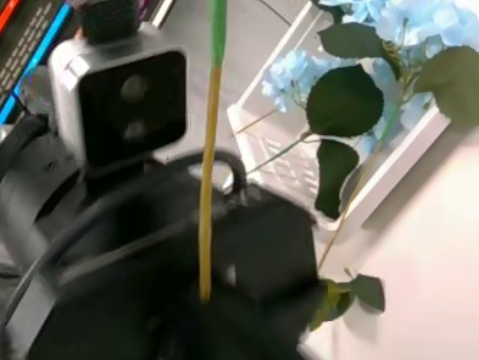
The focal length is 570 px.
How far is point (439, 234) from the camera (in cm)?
54.3
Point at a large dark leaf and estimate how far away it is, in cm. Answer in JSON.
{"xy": [348, 100], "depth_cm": 64.0}
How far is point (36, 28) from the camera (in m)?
2.171
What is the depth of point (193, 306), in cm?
18.0
